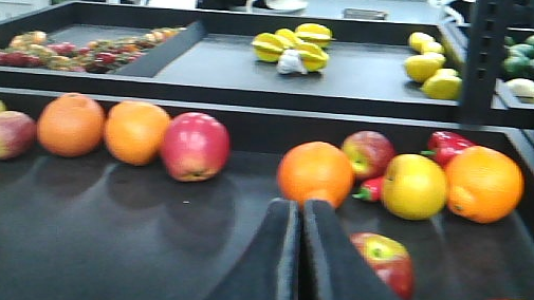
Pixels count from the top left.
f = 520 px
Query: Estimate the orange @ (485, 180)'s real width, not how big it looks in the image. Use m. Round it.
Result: 0.09 m
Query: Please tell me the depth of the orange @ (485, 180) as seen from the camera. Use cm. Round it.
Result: 64 cm
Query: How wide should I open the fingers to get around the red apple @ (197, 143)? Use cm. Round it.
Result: 9 cm
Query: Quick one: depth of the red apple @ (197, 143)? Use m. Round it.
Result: 0.71 m
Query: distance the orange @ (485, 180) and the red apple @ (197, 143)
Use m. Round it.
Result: 0.37 m
